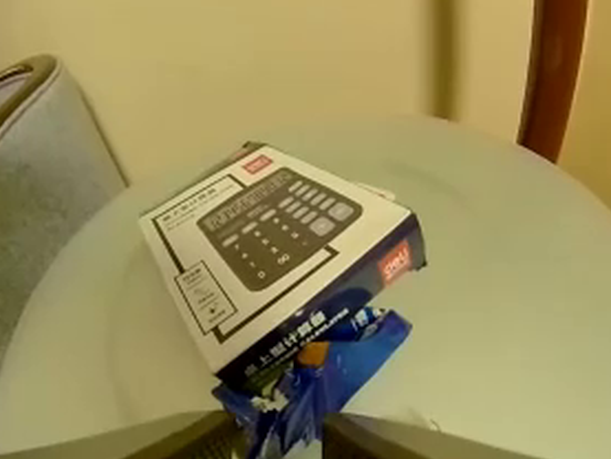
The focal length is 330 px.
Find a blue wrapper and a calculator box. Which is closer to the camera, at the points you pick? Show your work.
Blue wrapper: at (283, 413), depth ≈ 13.3 cm
Calculator box: at (268, 250), depth ≈ 18.0 cm
Depths: 13.3 < 18.0
Closer: blue wrapper
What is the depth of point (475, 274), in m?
0.194
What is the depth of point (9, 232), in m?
0.333
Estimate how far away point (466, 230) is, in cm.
21.9
